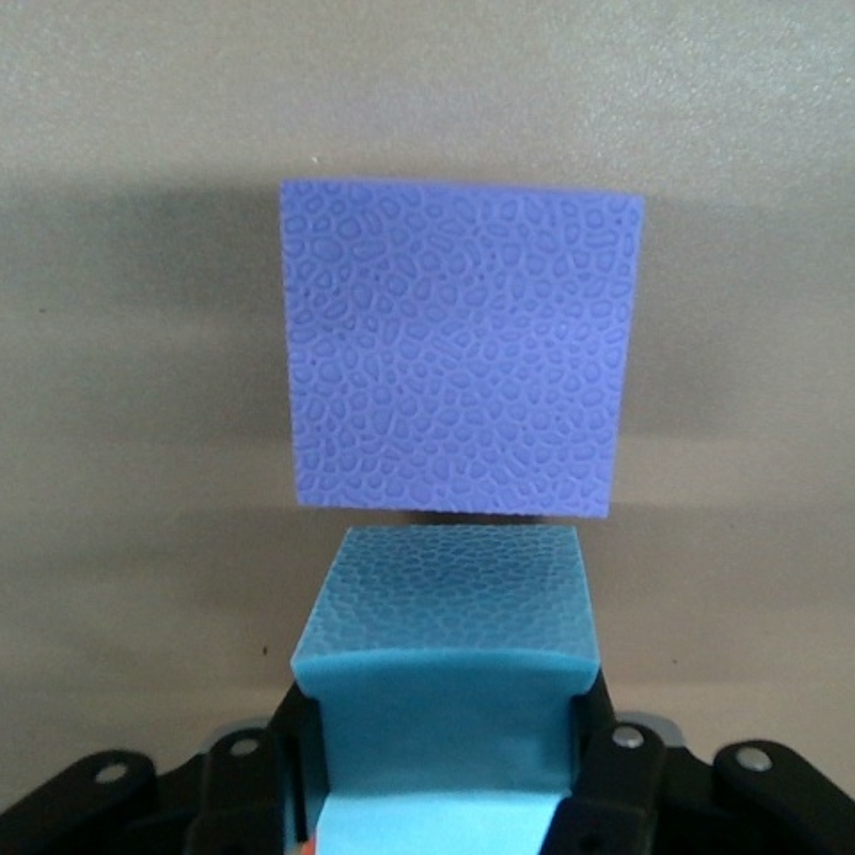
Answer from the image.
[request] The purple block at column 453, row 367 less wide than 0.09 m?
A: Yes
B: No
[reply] A
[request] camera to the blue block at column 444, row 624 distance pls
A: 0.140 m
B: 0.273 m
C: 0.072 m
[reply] A
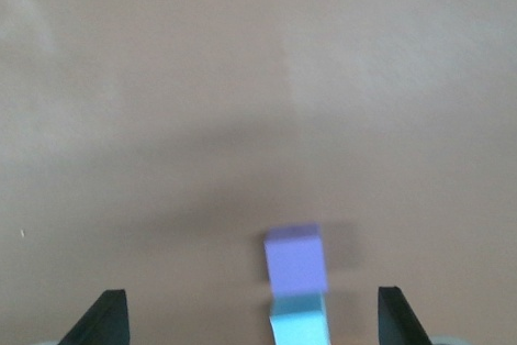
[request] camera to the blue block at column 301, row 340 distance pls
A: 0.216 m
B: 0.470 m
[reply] B
